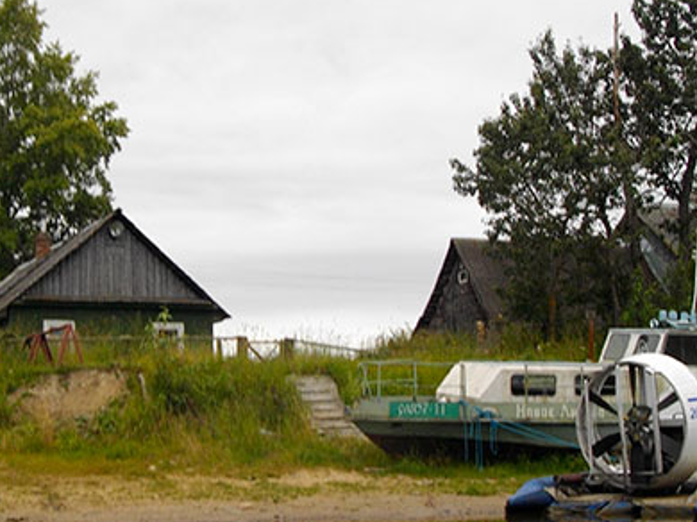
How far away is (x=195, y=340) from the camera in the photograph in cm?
4190

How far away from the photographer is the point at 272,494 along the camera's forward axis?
29.9 m

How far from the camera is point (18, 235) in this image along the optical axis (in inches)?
2318

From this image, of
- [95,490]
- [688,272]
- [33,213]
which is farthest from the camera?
[33,213]

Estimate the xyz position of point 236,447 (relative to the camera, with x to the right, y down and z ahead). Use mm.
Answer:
(-2491, 4165, 33078)

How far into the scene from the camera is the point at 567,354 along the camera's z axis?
4261cm

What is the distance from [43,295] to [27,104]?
1173 centimetres

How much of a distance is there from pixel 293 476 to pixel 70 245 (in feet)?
70.3

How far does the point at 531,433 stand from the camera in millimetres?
33251

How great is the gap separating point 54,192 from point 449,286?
54.4 feet

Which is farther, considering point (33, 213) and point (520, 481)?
point (33, 213)

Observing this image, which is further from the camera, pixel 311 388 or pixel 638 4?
pixel 638 4

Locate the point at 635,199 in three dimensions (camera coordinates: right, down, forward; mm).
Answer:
(8784, -1895, 46406)

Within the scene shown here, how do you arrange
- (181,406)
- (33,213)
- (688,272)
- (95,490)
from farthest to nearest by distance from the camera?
(33,213) > (688,272) > (181,406) > (95,490)

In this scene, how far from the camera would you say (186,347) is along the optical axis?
3943 cm

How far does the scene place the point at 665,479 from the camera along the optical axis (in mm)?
28865

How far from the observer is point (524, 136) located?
4626 centimetres

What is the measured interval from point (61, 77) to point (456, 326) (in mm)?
19224

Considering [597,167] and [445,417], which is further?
[597,167]

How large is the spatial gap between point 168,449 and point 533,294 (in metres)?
17.1

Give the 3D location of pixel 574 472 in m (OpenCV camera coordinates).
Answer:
(4.84, 4.55, 32.35)

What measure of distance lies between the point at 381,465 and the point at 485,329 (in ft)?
62.5

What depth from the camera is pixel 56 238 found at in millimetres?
60279
